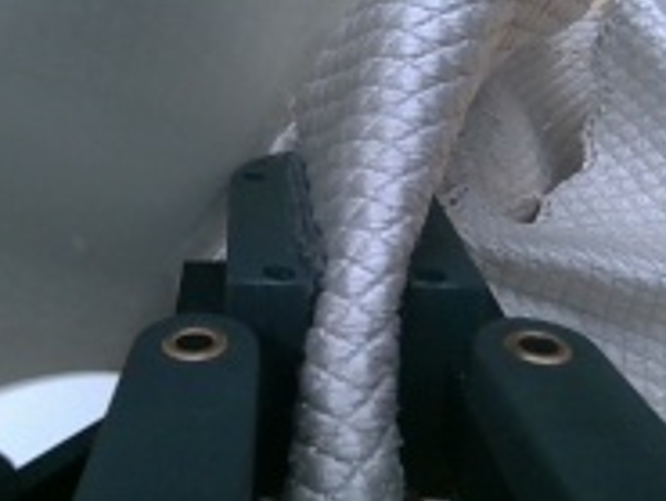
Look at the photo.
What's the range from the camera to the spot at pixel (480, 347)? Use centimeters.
approx. 7.4cm
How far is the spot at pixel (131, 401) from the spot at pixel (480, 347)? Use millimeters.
approx. 32mm
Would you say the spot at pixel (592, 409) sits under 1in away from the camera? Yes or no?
no
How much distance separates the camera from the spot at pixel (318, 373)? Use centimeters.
approx. 8.0cm
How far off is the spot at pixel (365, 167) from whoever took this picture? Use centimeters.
approx. 8.8cm
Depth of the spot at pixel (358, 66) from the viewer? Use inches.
approx. 3.7in
